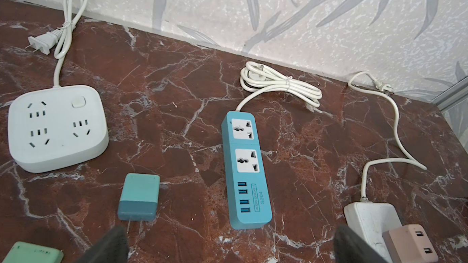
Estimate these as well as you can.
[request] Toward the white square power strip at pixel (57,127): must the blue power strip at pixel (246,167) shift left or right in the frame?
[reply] Left
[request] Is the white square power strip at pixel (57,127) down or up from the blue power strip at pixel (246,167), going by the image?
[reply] Up
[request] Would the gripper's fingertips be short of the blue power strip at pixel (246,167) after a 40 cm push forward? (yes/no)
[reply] No
